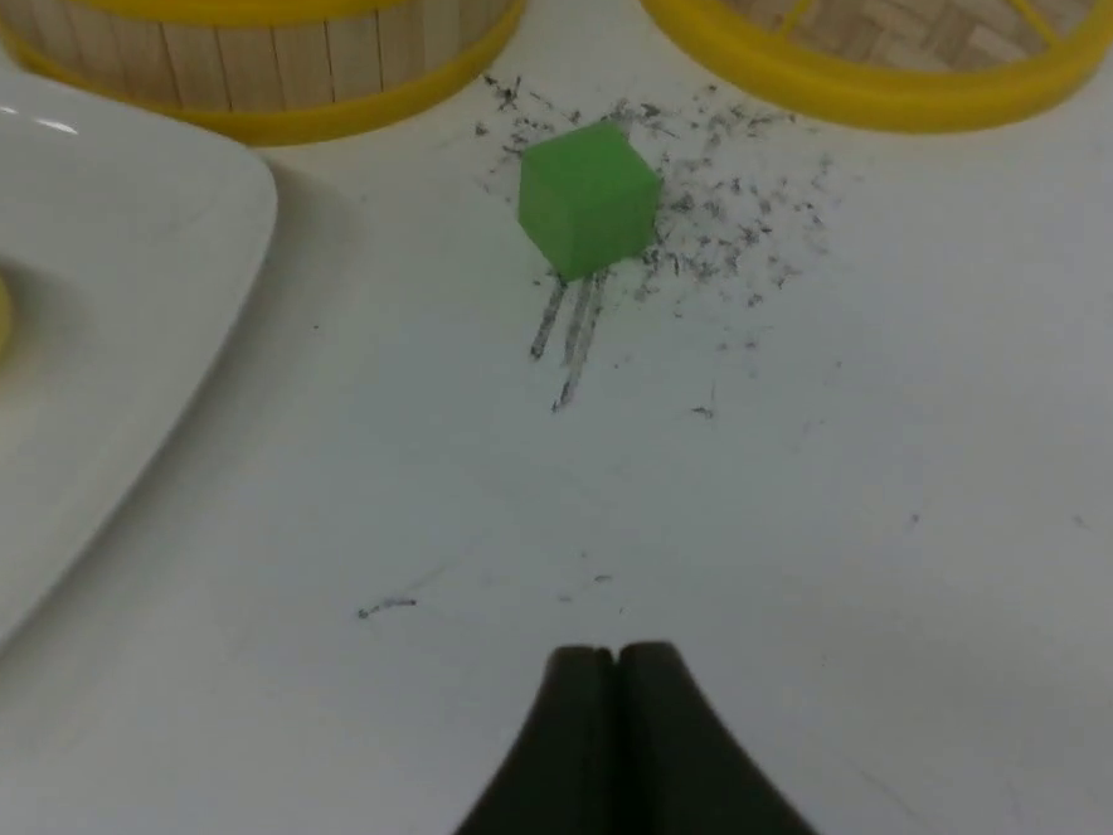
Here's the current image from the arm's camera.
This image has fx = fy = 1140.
How much distance separates the camera from the green block at pixel (x=587, y=183)?
37.7 cm
the green block at pixel (x=587, y=183), width
5.0 cm
